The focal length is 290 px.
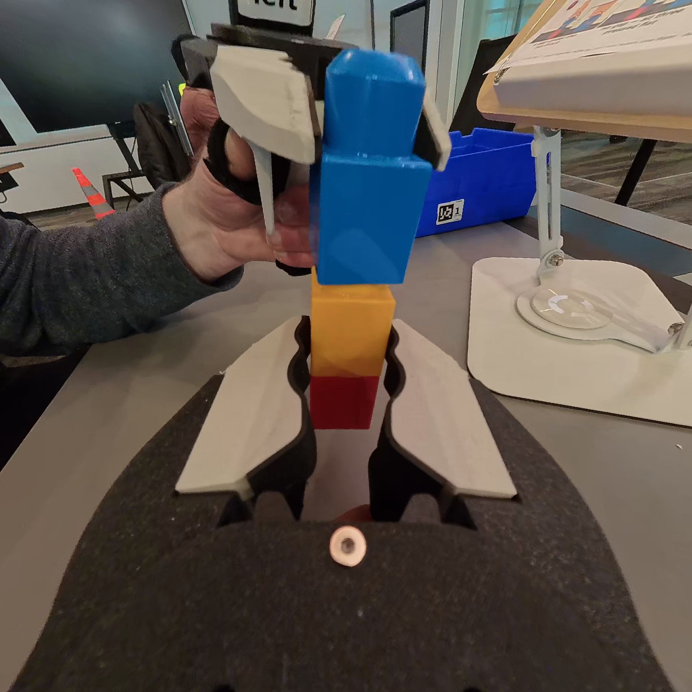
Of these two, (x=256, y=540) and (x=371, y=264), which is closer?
(x=256, y=540)

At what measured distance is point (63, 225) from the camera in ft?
11.851

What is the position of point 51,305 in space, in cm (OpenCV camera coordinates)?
(-26.6, -3.7, 26.2)

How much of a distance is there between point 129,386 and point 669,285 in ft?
1.760

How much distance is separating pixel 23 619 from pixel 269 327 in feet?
0.802

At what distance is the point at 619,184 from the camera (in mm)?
2561

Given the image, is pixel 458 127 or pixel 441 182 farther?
pixel 458 127

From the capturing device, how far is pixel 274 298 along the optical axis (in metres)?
0.361

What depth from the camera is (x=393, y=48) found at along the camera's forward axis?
147.7cm

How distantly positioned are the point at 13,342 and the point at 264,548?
37.2cm

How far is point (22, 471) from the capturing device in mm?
213

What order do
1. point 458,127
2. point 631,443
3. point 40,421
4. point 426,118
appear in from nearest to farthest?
1. point 426,118
2. point 631,443
3. point 40,421
4. point 458,127

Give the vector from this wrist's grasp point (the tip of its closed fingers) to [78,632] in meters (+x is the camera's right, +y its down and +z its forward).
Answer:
(-0.040, 0.053, -0.100)

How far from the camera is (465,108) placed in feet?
4.040

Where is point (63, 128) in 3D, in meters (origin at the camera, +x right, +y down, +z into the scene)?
(-2.663, -2.057, 2.741)

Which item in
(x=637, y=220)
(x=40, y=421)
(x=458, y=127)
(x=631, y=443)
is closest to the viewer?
(x=631, y=443)

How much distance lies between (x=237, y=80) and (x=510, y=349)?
9.79 inches

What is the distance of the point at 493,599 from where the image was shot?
0.043 meters

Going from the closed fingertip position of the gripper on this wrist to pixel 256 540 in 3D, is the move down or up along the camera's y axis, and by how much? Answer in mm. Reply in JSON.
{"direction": "down", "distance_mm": 44}

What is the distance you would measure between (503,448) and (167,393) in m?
0.271

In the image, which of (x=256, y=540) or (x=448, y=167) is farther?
(x=448, y=167)

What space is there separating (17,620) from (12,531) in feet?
0.192

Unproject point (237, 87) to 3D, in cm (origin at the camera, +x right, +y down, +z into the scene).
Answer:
(-3.2, -7.6, 8.6)

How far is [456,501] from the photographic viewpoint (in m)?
0.062

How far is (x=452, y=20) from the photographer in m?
3.649

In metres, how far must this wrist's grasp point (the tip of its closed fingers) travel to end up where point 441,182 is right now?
0.352

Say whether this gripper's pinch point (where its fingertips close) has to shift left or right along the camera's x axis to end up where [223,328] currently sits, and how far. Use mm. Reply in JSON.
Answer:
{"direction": "left", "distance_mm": 138}
